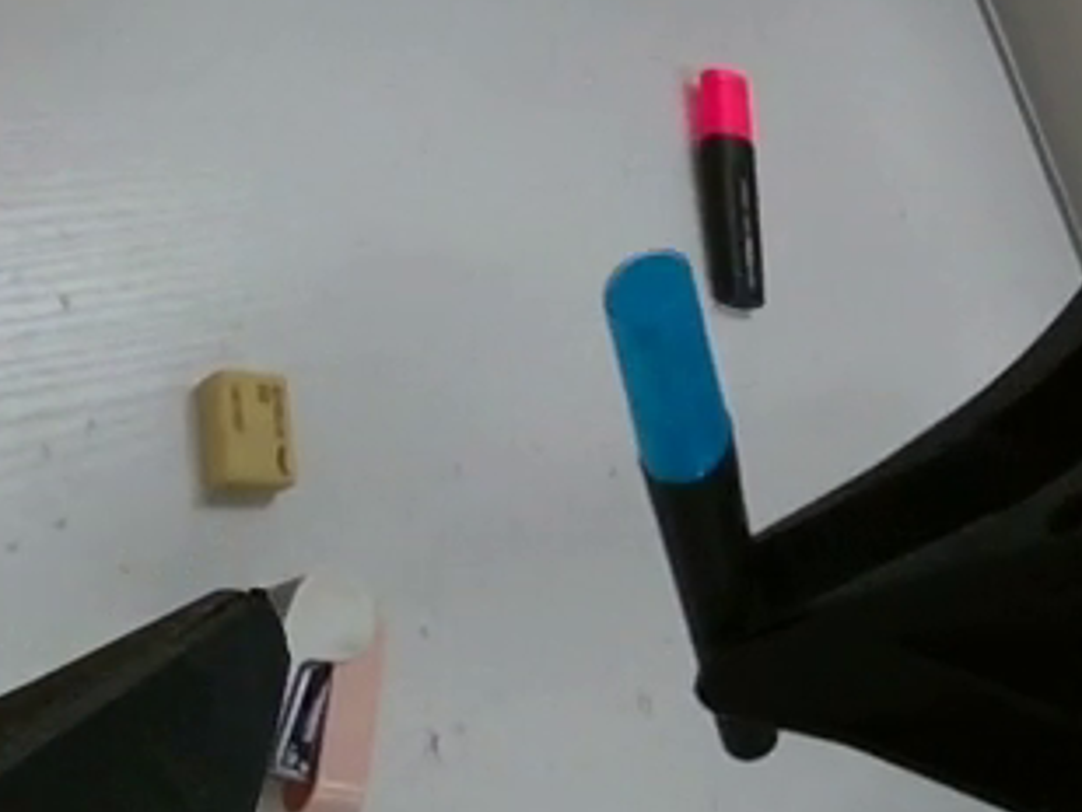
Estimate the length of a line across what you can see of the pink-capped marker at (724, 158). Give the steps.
True span ~ 10.8 cm
Edge pixels: (714, 67), (741, 310)
Apparent span = sqrt((741 - 714)**2 + (310 - 67)**2) = 244 px
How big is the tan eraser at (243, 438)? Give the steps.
True span ~ 3.7 cm
Edge pixels: (238, 368), (249, 500)
Apparent span = sqrt((249 - 238)**2 + (500 - 368)**2) = 132 px
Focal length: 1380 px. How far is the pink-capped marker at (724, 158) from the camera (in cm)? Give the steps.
Distance = focal length * true span / apparent span = 1380 * 10.8 / 244 = 61.1 cm
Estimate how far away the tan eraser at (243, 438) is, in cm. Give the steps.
Distance = focal length * true span / apparent span = 1380 * 3.7 / 132 = 38.7 cm
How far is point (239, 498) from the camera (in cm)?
38.7
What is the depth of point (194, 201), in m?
0.402
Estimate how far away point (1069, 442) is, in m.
0.262
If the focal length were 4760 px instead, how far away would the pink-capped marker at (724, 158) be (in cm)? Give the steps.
Distance = focal length * true span / apparent span = 4760 * 10.8 / 244 = 210.7 cm
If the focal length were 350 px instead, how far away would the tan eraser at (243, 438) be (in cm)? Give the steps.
Distance = focal length * true span / apparent span = 350 * 3.7 / 132 = 9.8 cm
